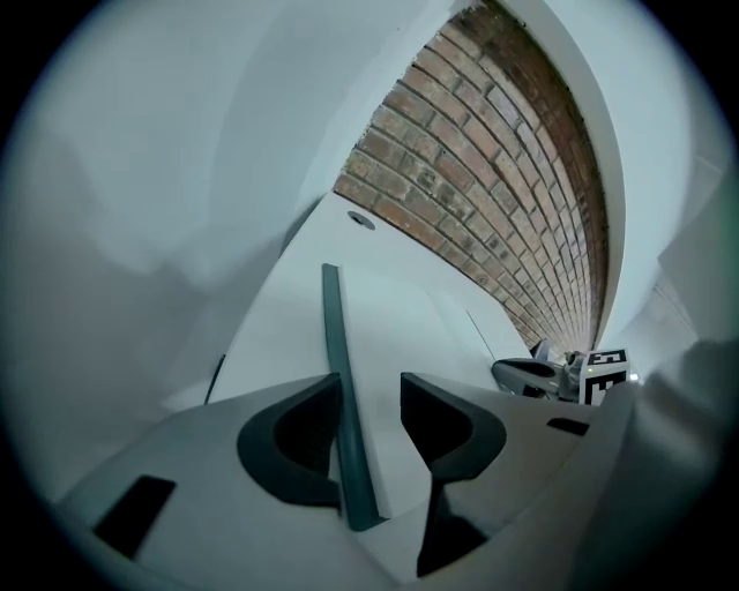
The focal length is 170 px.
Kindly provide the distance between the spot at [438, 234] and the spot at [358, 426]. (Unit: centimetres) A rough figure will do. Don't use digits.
fifty-one centimetres
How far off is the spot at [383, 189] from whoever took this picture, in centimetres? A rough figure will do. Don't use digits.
thirty-nine centimetres
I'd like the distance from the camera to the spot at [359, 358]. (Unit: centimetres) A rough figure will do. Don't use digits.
thirteen centimetres
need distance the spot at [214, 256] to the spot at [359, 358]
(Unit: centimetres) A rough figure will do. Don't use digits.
thirty-three centimetres
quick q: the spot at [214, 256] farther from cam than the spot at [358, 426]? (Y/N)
Y
